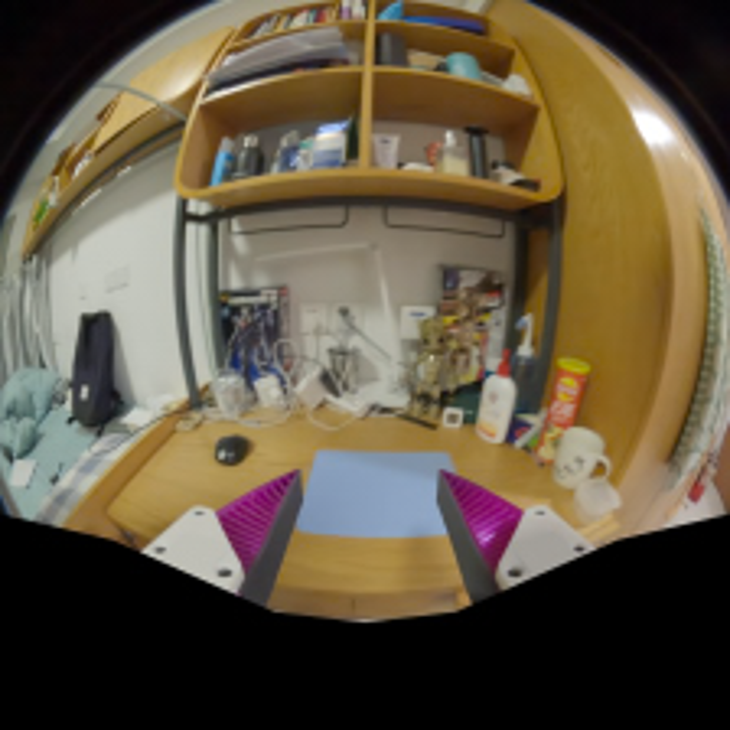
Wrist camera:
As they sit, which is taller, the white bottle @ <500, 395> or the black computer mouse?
the white bottle
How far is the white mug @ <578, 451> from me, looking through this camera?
~371 millimetres
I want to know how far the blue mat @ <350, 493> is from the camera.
~443 millimetres
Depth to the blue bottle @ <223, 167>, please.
~478 millimetres
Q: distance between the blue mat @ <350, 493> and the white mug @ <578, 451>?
~406 millimetres
